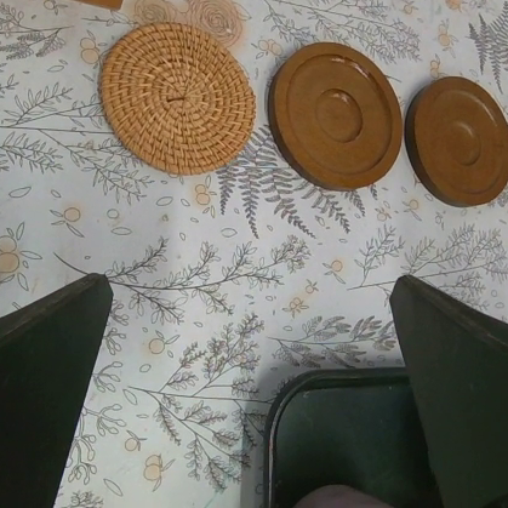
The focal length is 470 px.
In a straight line, how far is the wooden coaster at (335, 112) from the fingertips (millimetres)? Leave out the unit. -> 227
In a straight line, how far is the woven coaster at (178, 100) from the fingertips (millimetres)? Leave out the unit. -> 181
